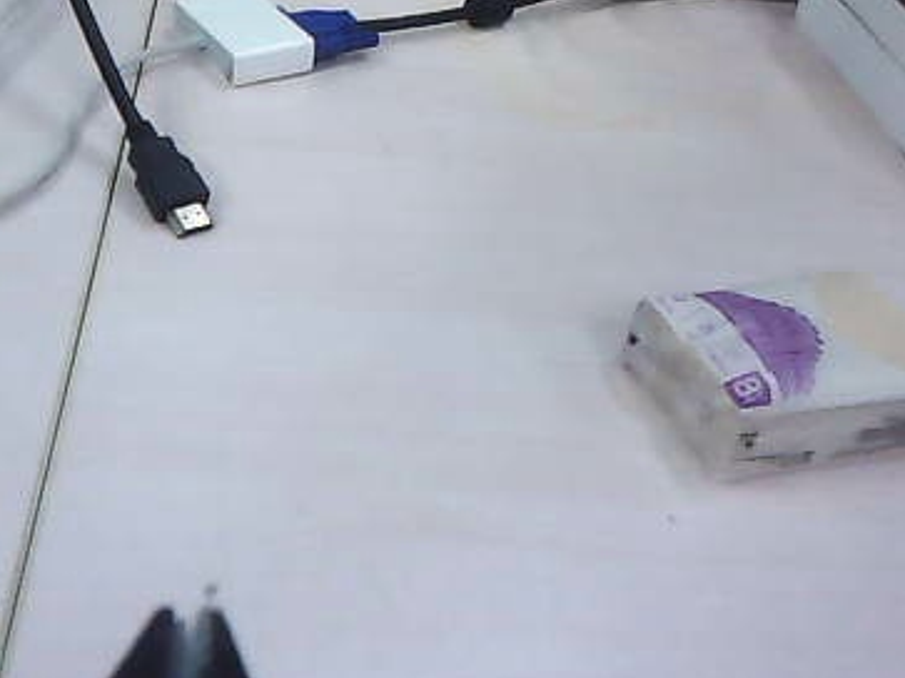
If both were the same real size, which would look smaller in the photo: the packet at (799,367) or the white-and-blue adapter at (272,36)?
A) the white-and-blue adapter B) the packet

A) the white-and-blue adapter

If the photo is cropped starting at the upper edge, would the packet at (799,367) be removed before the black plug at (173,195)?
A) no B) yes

A) no

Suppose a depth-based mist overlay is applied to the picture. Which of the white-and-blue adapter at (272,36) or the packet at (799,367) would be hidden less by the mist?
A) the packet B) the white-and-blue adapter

A) the packet

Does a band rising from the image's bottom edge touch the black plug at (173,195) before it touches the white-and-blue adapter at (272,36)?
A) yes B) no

A) yes

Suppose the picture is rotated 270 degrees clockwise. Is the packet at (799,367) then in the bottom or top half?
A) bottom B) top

B) top

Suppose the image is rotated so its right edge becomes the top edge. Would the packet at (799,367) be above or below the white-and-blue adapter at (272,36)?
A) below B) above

B) above

